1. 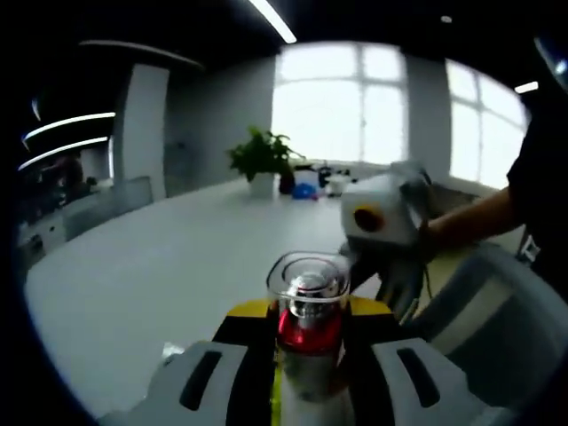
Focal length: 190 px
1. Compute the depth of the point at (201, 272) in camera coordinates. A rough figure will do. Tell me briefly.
Looks like 0.3 m.
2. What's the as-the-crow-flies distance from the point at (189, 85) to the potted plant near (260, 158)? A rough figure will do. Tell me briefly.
Around 2.8 m, point to point.
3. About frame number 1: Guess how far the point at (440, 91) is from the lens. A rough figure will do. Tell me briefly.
I'd say 1.4 m.
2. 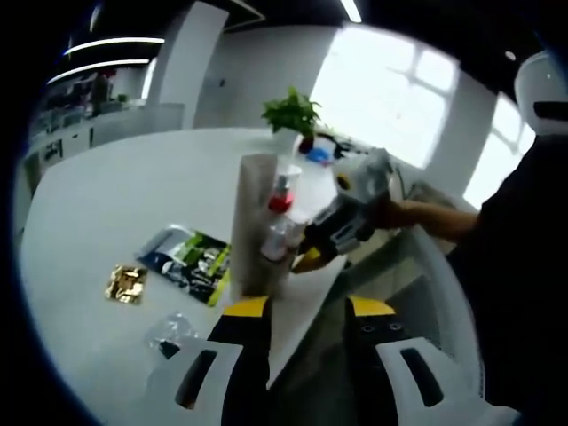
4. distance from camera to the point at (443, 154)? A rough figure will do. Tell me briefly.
It's roughly 1.7 m from the lens.
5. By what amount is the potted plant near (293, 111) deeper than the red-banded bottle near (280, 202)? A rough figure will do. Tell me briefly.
Depth difference is 0.7 m.
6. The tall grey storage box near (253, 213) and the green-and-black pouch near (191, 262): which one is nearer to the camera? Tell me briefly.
The tall grey storage box.
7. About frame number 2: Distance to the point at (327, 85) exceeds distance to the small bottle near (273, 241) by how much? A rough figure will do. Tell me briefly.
Just about 1.8 m.
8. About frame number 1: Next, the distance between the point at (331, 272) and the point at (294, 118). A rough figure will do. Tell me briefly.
approx 2.4 m
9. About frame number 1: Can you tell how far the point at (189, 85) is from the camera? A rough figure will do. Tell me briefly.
Estimated at 2.1 m.
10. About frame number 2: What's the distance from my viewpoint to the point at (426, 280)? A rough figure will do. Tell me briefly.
Looks like 0.2 m.
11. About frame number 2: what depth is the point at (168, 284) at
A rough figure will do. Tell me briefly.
Depth: 0.2 m.
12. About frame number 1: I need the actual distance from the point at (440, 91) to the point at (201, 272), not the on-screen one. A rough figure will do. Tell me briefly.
Approximately 2.8 m.
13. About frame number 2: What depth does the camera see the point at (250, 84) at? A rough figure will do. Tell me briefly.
Approximately 2.2 m.
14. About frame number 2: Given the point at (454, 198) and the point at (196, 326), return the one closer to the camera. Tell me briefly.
Closer: the point at (196, 326)
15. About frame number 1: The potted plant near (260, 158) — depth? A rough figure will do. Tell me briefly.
It's roughly 0.9 m from the lens.
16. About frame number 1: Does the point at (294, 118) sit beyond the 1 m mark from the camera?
yes
